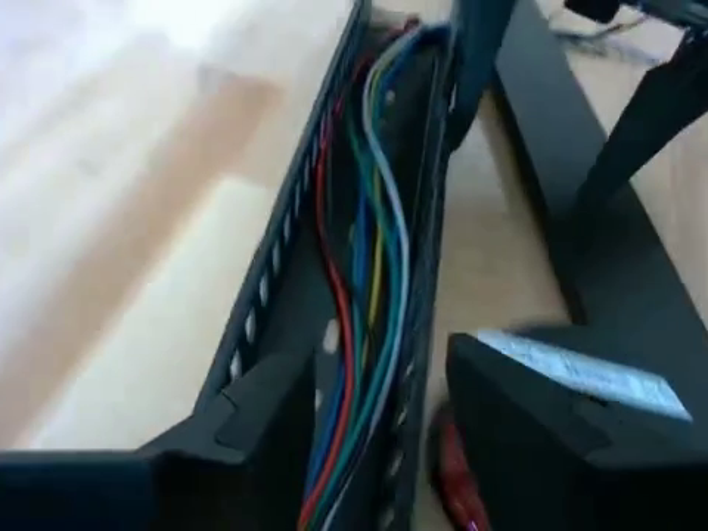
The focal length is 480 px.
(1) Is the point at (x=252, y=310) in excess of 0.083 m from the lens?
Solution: Yes
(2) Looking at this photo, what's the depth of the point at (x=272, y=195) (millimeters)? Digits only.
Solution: 210
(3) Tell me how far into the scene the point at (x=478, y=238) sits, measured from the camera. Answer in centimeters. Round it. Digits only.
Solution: 21
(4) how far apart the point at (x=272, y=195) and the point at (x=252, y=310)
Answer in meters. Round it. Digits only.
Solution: 0.06
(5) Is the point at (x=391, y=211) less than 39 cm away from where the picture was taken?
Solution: Yes
